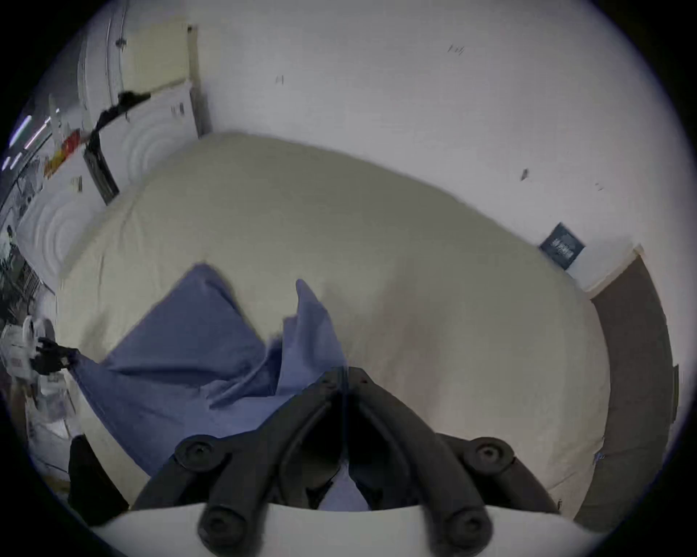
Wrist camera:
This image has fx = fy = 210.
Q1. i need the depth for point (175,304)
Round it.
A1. Seen from the camera, point (175,304) lies at a depth of 29 centimetres.

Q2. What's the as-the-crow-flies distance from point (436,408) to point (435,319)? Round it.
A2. The Euclidean distance from point (436,408) to point (435,319) measures 15 centimetres.

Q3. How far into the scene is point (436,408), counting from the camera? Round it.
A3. The depth of point (436,408) is 25 centimetres.

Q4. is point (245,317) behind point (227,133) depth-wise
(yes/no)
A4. no

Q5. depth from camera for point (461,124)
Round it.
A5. The depth of point (461,124) is 45 centimetres.

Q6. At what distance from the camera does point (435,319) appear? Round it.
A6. From the lens, point (435,319) is about 33 centimetres away.

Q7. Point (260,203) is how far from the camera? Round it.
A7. From the lens, point (260,203) is about 46 centimetres away.

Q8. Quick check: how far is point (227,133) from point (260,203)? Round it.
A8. The 3D distance between point (227,133) and point (260,203) comes to 84 centimetres.

